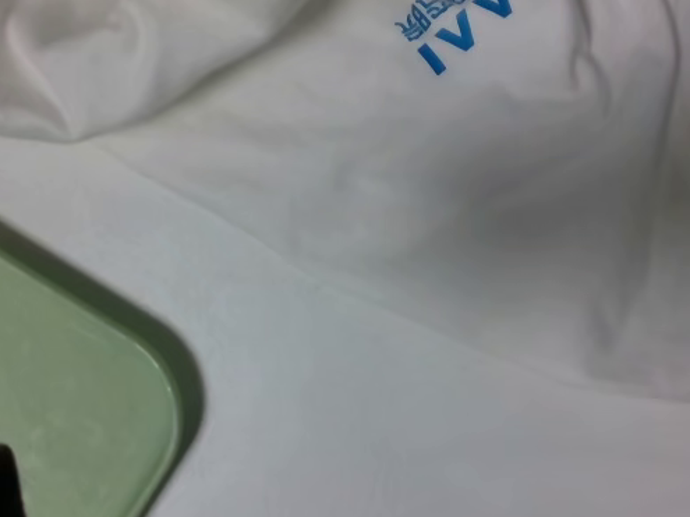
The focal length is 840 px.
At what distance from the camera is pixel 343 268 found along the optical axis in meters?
0.296

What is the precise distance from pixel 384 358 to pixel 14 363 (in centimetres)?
13.1

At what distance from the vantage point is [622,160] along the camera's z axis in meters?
0.287

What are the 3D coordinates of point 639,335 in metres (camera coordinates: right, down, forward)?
(0.101, 0.027, 0.294)

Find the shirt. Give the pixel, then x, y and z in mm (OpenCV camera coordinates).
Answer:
(464, 202), at (41, -19, 292)

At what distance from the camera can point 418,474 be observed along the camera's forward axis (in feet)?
0.994

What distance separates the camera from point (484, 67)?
0.284 meters

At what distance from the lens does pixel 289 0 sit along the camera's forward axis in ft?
0.803

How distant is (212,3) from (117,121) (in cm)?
5.6

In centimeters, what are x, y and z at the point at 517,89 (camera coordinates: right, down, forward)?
(5.7, -5.6, 28.4)

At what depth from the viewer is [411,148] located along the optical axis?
29.0 cm

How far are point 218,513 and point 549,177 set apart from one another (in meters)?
0.168

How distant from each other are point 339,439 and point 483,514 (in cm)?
5.9

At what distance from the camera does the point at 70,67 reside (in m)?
0.260

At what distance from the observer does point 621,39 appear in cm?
28.2
